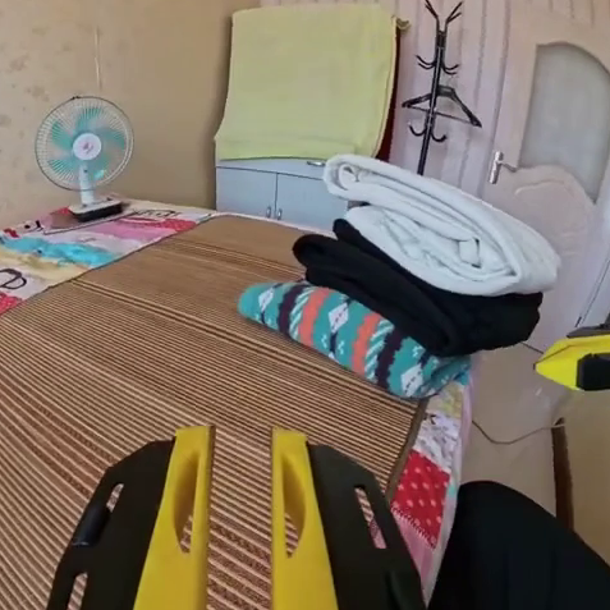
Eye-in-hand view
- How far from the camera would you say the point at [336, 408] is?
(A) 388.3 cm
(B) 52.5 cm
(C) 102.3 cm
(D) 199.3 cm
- (B) 52.5 cm
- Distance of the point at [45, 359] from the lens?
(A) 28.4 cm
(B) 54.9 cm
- (B) 54.9 cm
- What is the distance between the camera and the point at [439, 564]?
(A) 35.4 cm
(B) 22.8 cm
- (A) 35.4 cm
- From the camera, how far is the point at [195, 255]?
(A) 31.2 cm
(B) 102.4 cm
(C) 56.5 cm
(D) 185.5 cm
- (B) 102.4 cm
